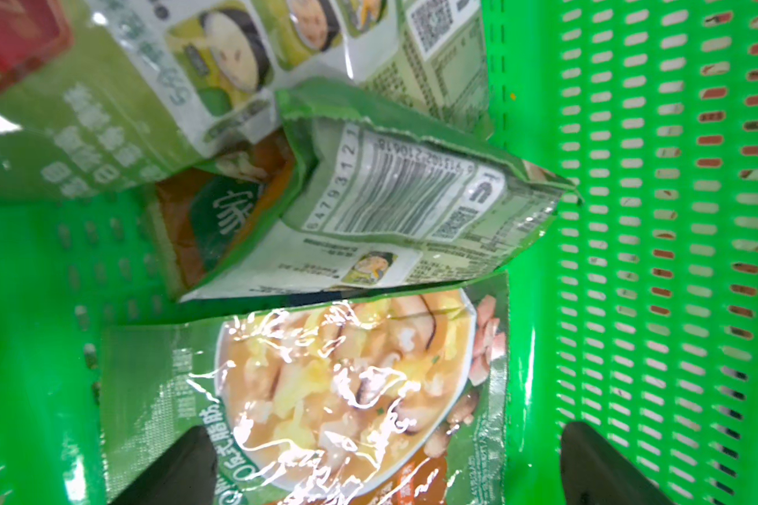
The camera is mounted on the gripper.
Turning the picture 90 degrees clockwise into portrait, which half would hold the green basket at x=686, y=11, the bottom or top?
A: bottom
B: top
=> A
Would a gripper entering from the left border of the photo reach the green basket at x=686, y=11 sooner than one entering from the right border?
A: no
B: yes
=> A
